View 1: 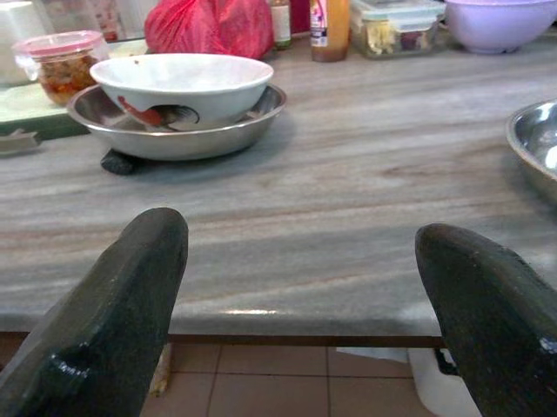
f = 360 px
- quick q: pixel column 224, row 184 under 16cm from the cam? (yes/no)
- no
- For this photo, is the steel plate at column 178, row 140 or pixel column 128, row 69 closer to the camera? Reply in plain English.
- That would be the steel plate at column 178, row 140.
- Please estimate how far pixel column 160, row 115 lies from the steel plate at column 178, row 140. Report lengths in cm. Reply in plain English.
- My estimate is 2.8cm.
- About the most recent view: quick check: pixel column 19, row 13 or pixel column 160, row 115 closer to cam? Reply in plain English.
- Closer: pixel column 160, row 115
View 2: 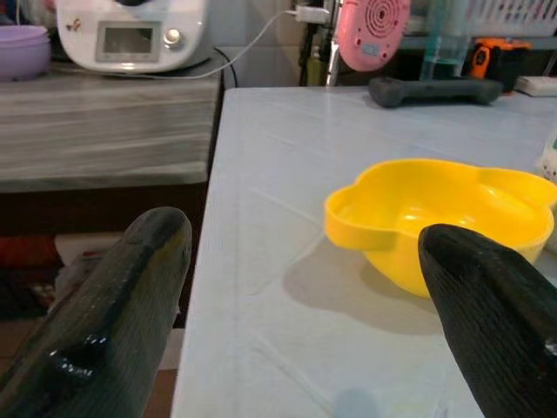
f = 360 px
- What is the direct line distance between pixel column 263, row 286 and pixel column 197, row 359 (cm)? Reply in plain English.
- Best guess: 6.1cm.
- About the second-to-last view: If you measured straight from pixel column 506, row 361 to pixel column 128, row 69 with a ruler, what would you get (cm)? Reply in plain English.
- I get 36.0cm.
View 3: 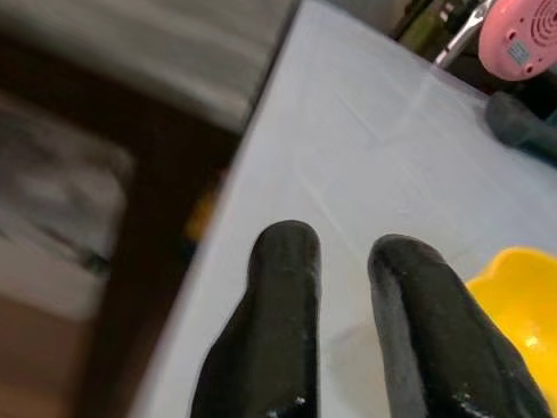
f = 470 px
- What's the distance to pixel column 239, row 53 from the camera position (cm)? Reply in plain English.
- It's about 36.5cm away.
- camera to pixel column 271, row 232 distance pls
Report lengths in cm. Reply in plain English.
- Its depth is about 9.5cm.
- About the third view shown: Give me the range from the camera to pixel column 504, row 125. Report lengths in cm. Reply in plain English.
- Looks like 48.2cm.
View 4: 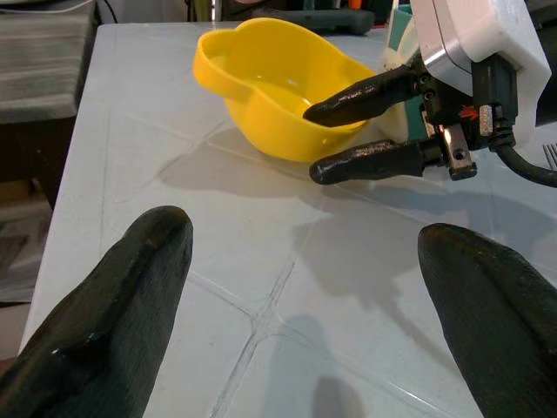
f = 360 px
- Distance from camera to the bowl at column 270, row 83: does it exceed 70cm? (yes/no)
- no
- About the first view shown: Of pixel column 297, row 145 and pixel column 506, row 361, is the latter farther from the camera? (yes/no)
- no
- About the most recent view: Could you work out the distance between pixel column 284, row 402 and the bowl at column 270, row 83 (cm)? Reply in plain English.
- I get 23.0cm.
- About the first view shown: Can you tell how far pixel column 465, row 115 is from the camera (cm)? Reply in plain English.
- Close to 32.1cm.
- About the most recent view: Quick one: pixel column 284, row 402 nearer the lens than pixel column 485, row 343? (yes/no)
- no
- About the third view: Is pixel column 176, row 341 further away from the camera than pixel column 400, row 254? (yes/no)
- yes
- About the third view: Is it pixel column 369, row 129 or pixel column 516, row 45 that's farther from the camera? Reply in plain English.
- Pixel column 516, row 45 is further away.
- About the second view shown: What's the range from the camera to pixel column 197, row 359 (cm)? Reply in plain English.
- It's about 18.1cm away.
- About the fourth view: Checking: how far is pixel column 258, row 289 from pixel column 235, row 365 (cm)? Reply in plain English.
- About 3.8cm.
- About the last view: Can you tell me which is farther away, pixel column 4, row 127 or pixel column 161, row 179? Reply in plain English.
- Pixel column 4, row 127 is the more distant one.
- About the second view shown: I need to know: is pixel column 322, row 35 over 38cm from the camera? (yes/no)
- yes
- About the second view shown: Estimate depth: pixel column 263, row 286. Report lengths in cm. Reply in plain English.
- That's 22.5cm.
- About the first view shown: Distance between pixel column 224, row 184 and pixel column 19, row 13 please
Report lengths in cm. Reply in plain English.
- Somewhere around 37.0cm.
